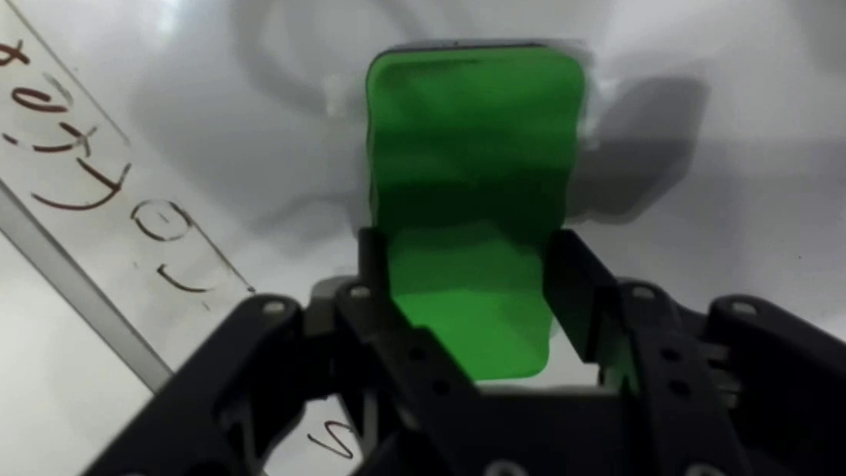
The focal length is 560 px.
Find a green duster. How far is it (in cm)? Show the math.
Pixel: (476, 130)
Endpoints: (371, 213), (564, 213)
Size in pixels = 564 − 371 = 193 px
Physical size ≈ 5.6 cm
Distance from the camera = focal length × physical size / size in pixels = 560 × 5.6 / 193 = 16.2 cm
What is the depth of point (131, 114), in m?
0.18
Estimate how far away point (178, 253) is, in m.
0.20
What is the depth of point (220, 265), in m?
0.20
